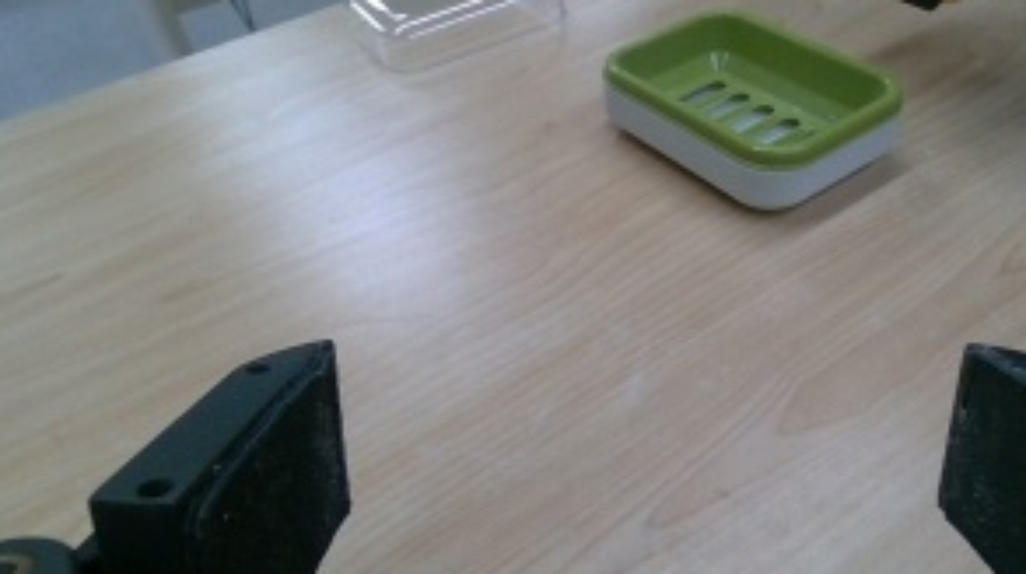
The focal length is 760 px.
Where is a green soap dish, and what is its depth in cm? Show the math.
Pixel: (761, 106)
Edge pixels: (617, 50), (870, 163)
Size in the image = √((870 - 617)² + (163 - 50)²) = 277 px
Actual size ≈ 14.2 cm
Distance from the camera = focal length × actual size / size in the image = 760 × 14.2 / 277 = 39.0 cm
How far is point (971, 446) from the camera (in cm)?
9.5
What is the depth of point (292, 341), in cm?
33.0
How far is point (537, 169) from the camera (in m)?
0.40
